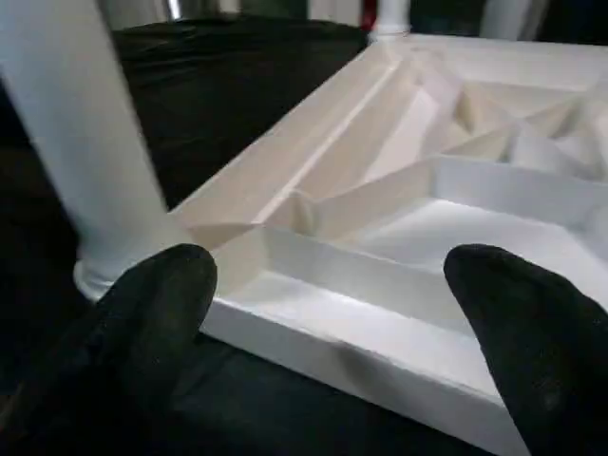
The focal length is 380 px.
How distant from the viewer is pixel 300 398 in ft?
0.55

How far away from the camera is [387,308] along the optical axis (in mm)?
184

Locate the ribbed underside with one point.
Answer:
(446, 199)
